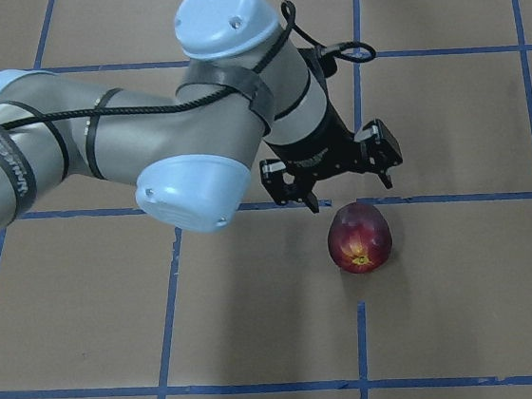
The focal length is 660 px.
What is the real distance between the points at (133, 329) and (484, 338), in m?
0.434
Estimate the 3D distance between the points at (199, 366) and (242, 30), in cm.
45.3
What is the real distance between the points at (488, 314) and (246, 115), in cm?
43.9
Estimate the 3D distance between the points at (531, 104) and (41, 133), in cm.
67.2
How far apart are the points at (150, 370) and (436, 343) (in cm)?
34.8
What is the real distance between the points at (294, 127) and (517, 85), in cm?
46.1
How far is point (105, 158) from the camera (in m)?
0.504
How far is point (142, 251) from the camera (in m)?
0.871
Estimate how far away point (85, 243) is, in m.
0.877
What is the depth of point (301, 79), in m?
0.574
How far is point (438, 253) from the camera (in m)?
0.850
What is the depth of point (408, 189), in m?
0.889
